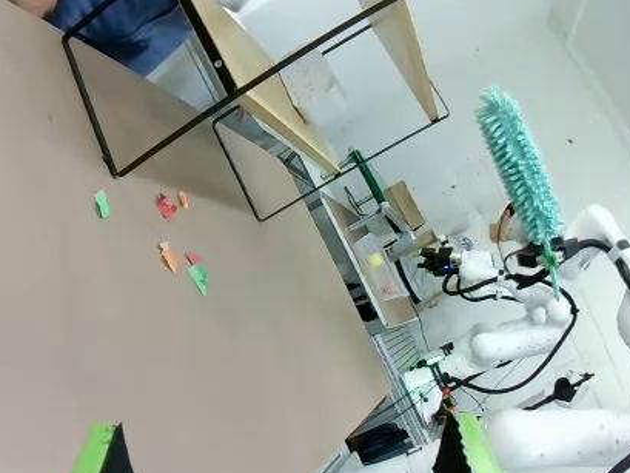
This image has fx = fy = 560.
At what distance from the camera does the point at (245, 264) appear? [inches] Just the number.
30.5
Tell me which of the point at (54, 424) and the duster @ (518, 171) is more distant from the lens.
duster @ (518, 171)
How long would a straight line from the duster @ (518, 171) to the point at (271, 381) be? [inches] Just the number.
20.8
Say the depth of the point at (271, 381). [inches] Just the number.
25.7
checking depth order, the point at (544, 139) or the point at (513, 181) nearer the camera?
point at (513, 181)
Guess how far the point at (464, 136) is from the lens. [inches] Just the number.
152.9
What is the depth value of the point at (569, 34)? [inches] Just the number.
137.4
